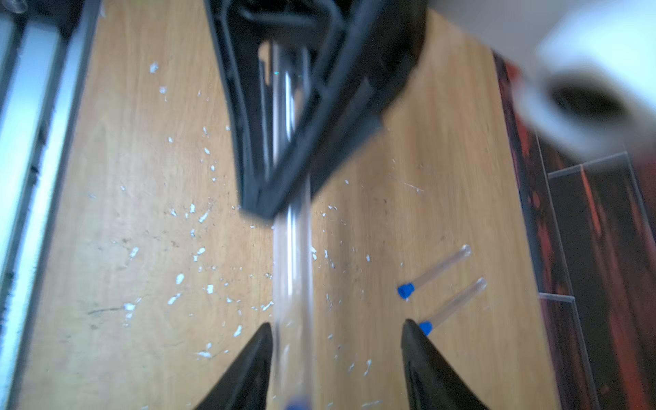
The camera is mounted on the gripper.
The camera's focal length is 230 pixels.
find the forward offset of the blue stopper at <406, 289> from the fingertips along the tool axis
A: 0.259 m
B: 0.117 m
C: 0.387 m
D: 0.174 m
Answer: D
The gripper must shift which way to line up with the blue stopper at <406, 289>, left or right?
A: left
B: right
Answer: B
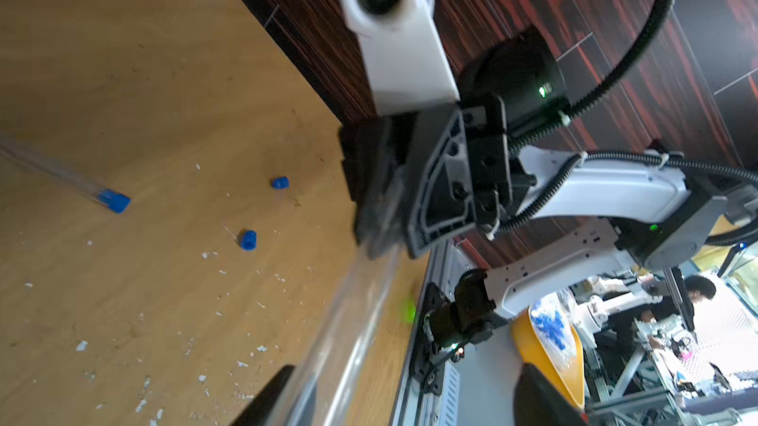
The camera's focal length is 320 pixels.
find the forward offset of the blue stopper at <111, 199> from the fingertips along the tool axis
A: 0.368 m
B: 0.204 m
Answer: B
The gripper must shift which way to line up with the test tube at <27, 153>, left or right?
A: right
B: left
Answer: B
